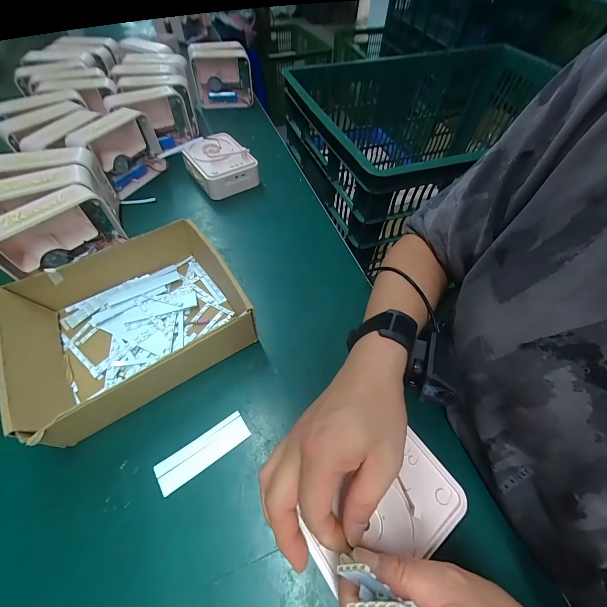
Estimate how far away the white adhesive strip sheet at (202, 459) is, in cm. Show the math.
Opposite edges: (158, 483), (246, 424)
Actual size ≈ 10.3 cm
Apparent size = √((246 − 158)² + (483 − 424)²) = 106 px
Focal length ≈ 280 px
Distance from the camera = focal length × actual size / apparent size = 280 × 10.3 / 106 = 27.2 cm
